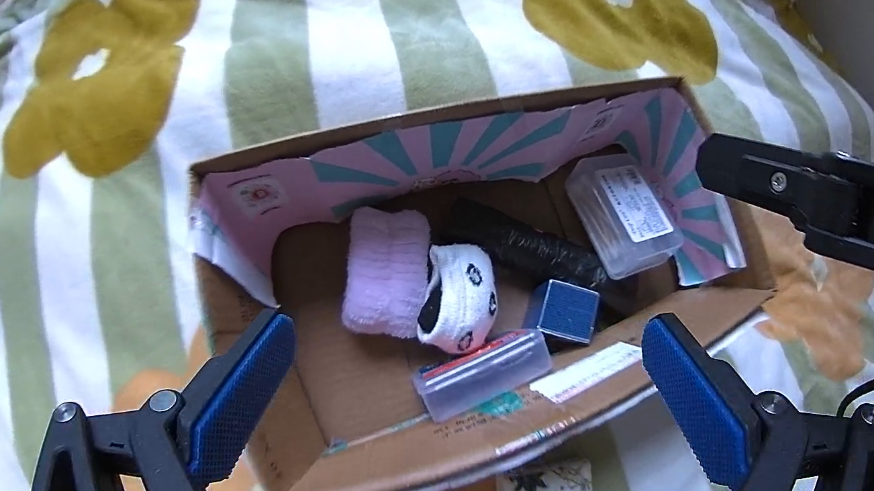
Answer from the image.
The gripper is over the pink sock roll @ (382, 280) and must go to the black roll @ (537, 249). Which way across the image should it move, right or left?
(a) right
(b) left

a

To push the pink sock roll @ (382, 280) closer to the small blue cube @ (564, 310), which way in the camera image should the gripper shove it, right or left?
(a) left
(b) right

b

